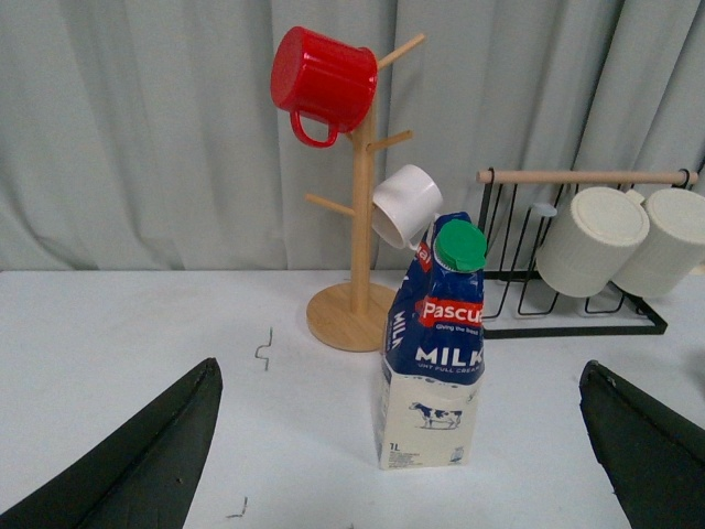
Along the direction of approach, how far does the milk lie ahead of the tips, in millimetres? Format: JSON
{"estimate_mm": 141}
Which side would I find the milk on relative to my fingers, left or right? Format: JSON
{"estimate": "right"}
